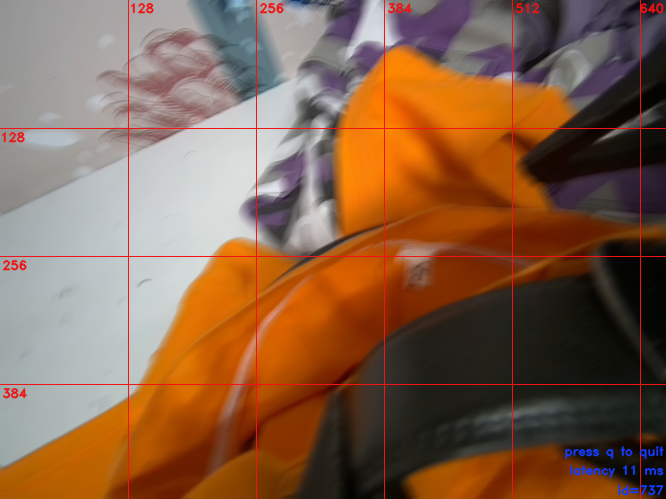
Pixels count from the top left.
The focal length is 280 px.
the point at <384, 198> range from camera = 0.211 m.
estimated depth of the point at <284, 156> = 0.356 m.
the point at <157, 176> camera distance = 0.419 m.
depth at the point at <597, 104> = 0.081 m.
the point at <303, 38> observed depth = 0.498 m.
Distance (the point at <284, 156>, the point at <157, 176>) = 0.202 m.
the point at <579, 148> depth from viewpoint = 0.091 m.
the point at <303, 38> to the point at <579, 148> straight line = 0.536 m.
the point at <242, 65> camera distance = 0.488 m.
